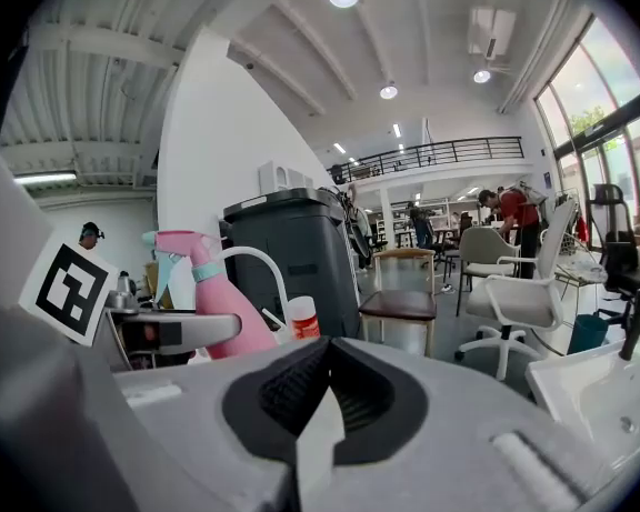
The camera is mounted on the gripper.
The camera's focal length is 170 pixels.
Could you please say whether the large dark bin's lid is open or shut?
It looks shut.
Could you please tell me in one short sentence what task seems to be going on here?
A gripper seems to be working around a white basin, with a pink spray bottle nearby, though the exact task isn't clear.
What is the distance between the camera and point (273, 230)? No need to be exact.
0.7 m
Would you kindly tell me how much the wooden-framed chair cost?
Sorry, the photo can't show that.
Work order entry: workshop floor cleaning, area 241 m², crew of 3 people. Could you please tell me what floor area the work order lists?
The work order lists a floor area of 241 m².
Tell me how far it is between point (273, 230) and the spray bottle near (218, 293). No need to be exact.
0.6 m
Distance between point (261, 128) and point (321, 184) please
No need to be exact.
1.6 m
